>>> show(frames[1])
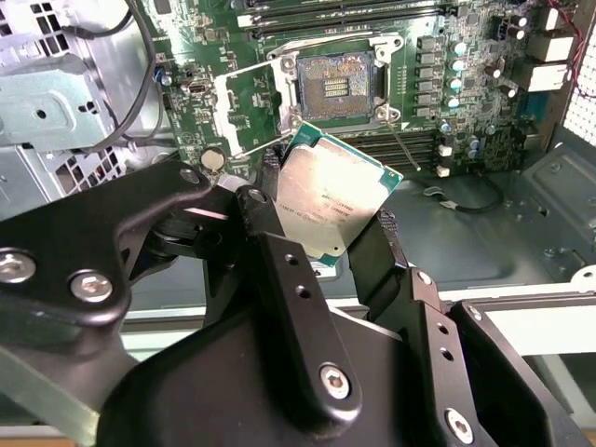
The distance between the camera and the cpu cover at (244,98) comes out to 12 inches.
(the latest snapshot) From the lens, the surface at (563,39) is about 10 inches away.
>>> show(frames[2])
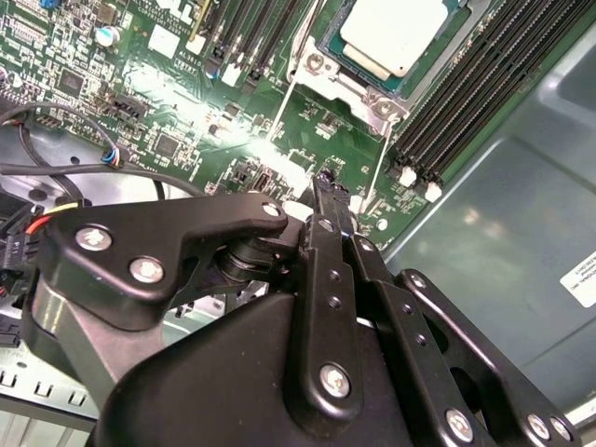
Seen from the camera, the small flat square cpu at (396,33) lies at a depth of 7 inches.
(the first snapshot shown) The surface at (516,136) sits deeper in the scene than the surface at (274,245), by 9 inches.
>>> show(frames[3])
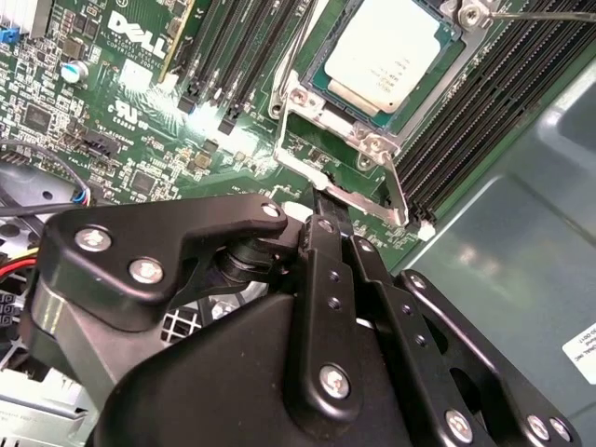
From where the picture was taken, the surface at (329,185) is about 6 inches away.
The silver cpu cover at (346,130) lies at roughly 7 inches from the camera.
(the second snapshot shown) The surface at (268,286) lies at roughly 5 inches from the camera.
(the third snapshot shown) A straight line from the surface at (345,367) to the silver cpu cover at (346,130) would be 6 inches long.
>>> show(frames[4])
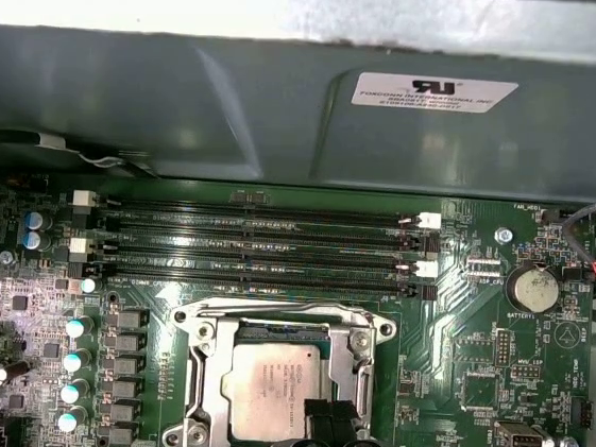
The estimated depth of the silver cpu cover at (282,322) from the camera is 7 inches.
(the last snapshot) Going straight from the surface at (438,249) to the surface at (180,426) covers 5 inches.
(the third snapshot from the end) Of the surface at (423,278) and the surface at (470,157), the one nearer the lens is the surface at (423,278).
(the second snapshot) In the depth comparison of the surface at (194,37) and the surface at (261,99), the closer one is the surface at (194,37).
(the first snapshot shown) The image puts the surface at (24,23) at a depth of 10 inches.
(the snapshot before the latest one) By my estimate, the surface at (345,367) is 3 inches from the camera.
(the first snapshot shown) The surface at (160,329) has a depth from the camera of 10 inches.
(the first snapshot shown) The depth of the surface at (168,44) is 11 inches.
